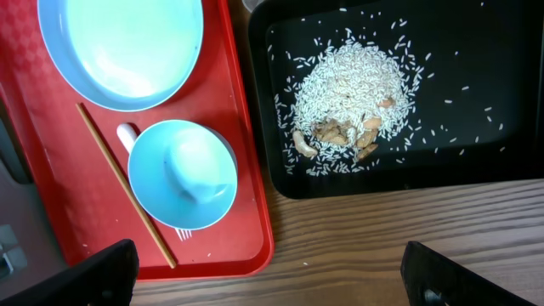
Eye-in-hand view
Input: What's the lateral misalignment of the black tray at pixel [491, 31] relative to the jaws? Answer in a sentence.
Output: With respect to the gripper tips, the lateral displacement of the black tray at pixel [491, 31] is 20 cm right.
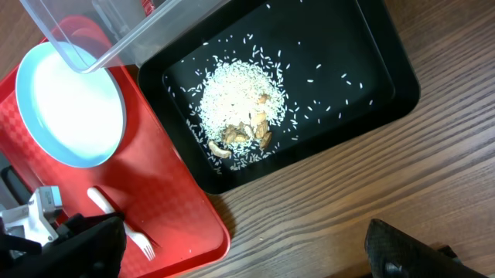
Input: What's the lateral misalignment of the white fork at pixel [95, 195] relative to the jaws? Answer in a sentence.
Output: With respect to the gripper tips, the lateral displacement of the white fork at pixel [95, 195] is 25 cm left.
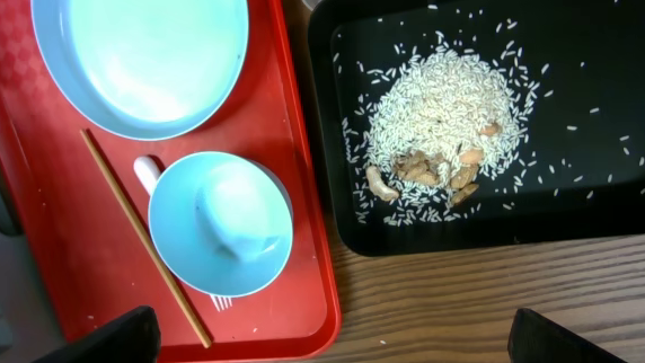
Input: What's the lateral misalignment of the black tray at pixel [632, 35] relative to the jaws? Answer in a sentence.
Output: With respect to the gripper tips, the lateral displacement of the black tray at pixel [632, 35] is 20 cm right.
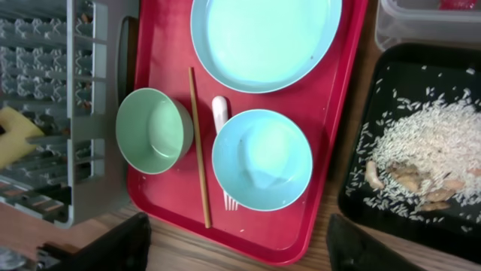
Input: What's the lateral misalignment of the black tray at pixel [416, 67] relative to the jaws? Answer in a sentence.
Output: With respect to the gripper tips, the lateral displacement of the black tray at pixel [416, 67] is 19 cm right.
